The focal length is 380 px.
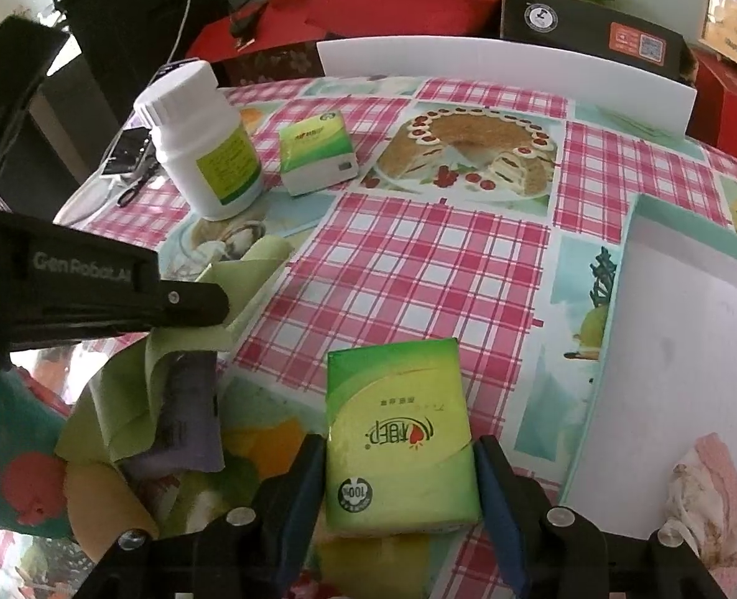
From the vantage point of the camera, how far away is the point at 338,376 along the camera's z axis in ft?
0.415

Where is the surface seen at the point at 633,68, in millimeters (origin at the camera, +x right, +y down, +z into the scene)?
(235, -224, 242)

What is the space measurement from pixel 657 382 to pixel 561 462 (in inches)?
2.19

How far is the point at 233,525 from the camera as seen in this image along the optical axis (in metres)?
0.070

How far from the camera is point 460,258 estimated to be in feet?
0.605

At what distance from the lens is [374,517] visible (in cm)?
9.7

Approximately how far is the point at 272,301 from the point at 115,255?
101 mm

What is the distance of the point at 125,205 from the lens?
11.74 inches

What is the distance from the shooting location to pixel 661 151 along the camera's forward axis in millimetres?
209

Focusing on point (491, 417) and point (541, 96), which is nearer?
point (491, 417)

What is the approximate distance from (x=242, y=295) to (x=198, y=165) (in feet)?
0.313

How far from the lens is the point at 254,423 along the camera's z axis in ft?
0.496

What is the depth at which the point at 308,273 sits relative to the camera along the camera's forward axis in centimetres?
19.7

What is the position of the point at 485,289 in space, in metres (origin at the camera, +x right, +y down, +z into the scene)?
(0.053, -0.005, 0.169)

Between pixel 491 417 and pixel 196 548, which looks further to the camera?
pixel 491 417

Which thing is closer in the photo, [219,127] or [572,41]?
[219,127]

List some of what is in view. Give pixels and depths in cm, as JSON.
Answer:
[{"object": "green tissue pack", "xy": [399, 440], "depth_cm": 10.9}, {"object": "white board", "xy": [502, 66], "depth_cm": 30.9}, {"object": "floral cloth", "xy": [707, 490], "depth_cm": 7.1}, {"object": "purple cloth", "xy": [194, 415], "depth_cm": 13.7}, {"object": "teal-rimmed box", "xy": [632, 278], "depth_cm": 15.2}, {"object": "green cloth", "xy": [122, 409], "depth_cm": 13.3}]

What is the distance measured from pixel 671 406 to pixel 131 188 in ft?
1.431
